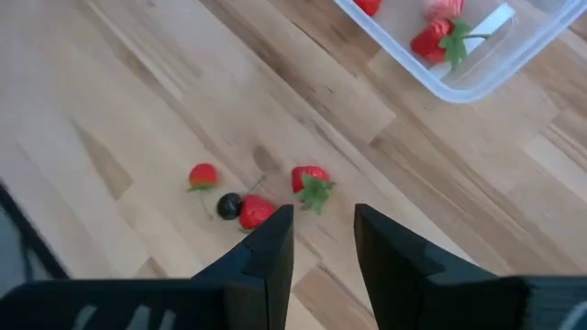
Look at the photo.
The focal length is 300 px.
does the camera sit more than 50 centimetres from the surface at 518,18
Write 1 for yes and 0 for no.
0

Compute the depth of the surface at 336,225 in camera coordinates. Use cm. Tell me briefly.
The surface at 336,225 sits 26.3 centimetres from the camera.

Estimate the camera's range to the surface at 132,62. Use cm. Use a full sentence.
In this image, the depth of the surface at 132,62 is roughly 31.9 centimetres.

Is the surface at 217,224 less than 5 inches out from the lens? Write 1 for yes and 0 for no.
0

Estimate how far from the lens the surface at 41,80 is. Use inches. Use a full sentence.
From the lens, the surface at 41,80 is about 13.8 inches away.

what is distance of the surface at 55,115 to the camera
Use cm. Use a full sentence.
Measured from the camera, the surface at 55,115 is 34.3 centimetres away.

